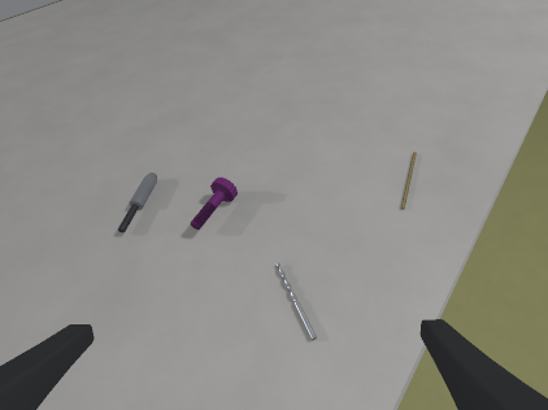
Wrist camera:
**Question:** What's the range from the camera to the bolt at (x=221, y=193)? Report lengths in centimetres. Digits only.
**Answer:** 29.3

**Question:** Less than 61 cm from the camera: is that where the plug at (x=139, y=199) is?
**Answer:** yes

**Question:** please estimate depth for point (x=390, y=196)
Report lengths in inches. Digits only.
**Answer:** 11.2

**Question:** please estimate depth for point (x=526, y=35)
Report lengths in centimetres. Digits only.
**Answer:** 45.5

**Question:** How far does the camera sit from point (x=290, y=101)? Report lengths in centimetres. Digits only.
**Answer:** 41.2

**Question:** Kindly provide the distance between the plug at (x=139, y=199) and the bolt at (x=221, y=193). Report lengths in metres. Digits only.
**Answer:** 0.079

